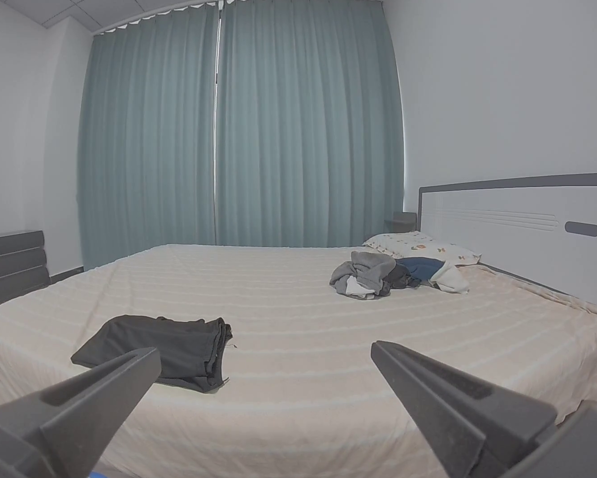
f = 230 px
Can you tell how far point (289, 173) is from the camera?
1936 millimeters.
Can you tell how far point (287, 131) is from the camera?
1878 millimeters.
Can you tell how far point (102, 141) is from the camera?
1768 millimeters.
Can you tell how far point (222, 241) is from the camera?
1985 millimeters.
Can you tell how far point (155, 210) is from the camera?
1904 millimeters.
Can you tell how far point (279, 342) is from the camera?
512 millimeters.
